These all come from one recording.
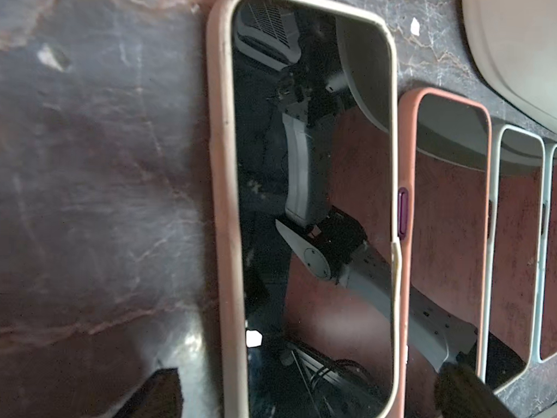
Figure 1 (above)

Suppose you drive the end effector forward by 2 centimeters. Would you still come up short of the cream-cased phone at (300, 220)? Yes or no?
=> Yes
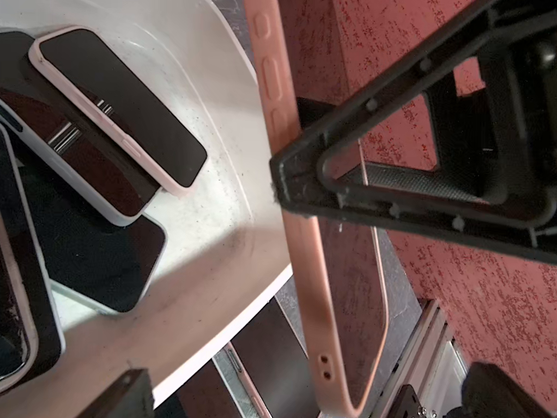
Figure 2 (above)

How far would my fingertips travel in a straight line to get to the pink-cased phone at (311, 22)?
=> 11.0 centimeters, roughly.
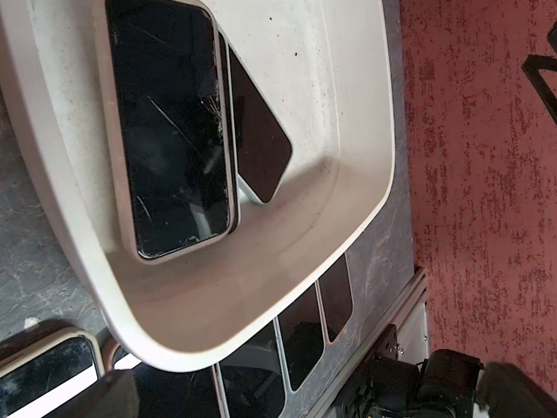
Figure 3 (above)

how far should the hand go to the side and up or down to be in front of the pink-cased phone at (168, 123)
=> That's 9.0 centimeters left and 1.1 centimeters up.
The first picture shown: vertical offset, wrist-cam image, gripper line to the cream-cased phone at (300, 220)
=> Estimate: 2.1 centimeters up.
